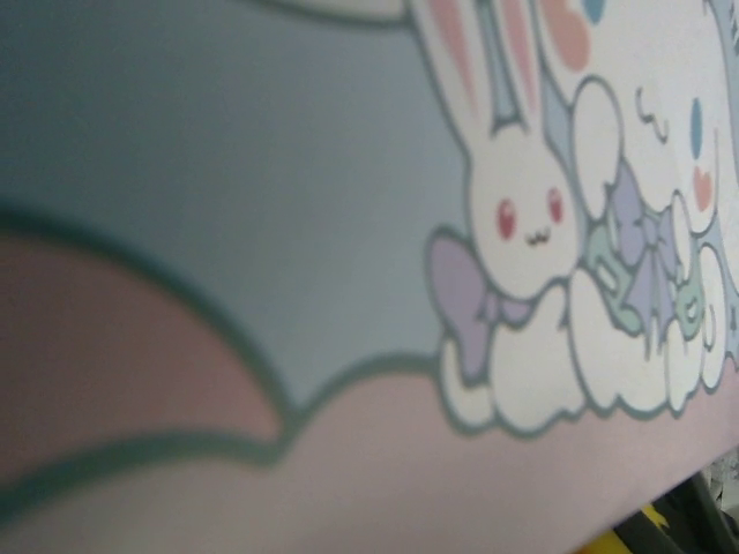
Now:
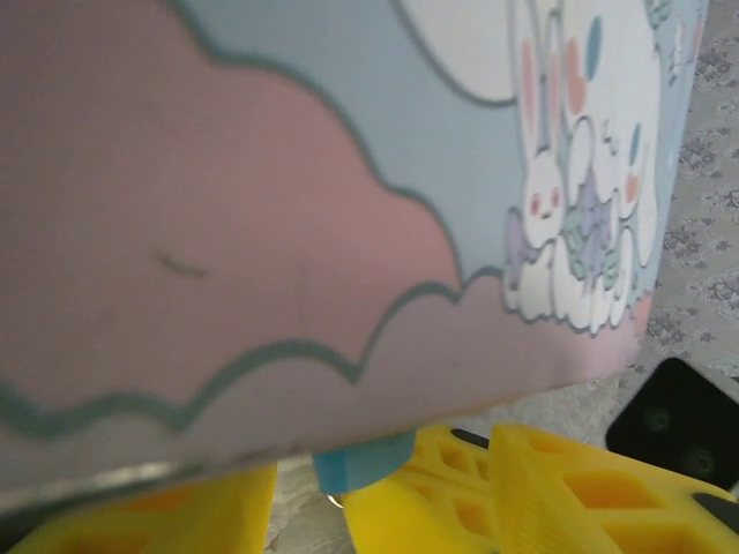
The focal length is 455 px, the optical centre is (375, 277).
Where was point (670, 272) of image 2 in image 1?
out of view
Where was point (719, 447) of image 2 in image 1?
out of view
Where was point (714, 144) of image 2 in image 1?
out of view
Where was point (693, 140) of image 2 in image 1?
out of view
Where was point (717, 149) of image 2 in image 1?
out of view
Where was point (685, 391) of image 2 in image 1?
out of view
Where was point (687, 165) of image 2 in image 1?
out of view
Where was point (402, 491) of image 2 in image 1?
out of view
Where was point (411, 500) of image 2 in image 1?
out of view
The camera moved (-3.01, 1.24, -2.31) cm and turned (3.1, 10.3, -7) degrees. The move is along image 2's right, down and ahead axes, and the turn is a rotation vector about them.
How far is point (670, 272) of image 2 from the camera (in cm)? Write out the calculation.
In image 1: out of view, so can't triangulate
Estimated depth ≈ 59.0 cm
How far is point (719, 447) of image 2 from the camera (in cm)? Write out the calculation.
In image 1: out of view, so can't triangulate
Estimated depth ≈ 13.4 cm
